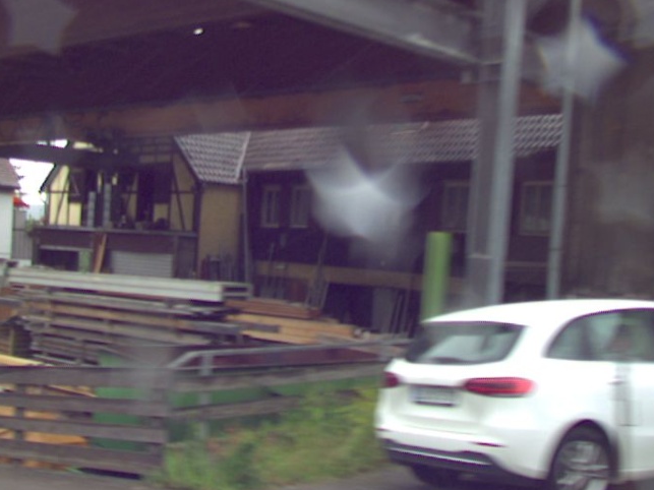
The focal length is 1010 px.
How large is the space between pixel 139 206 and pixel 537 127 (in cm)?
1451

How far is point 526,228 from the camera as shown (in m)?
24.5

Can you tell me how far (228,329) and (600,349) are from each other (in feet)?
22.4

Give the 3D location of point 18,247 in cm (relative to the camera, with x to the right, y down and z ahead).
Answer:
(-1276, 9, 4121)

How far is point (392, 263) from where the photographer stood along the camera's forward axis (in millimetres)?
27853

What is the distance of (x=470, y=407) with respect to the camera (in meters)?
7.50

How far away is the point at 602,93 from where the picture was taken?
1255cm

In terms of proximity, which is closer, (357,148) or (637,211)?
(637,211)

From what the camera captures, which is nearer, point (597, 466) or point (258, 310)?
point (597, 466)

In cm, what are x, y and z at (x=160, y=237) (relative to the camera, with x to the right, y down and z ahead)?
(-519, -22, 3140)

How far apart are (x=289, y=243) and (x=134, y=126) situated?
861 cm

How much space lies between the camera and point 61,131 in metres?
26.4

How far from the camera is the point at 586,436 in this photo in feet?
24.7

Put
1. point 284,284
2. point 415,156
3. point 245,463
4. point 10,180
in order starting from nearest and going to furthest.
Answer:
1. point 245,463
2. point 415,156
3. point 284,284
4. point 10,180

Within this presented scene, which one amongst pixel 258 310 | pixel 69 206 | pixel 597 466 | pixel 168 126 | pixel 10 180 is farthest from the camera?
pixel 10 180

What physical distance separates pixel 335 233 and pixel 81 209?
10644 mm

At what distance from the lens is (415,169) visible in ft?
87.3

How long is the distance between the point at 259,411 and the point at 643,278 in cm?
513

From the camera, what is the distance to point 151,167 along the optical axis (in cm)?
3320

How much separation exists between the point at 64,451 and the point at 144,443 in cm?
303

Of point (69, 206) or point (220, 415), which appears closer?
point (220, 415)

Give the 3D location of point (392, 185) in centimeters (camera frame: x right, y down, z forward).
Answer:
(173, -156, 2797)

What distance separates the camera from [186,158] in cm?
3225
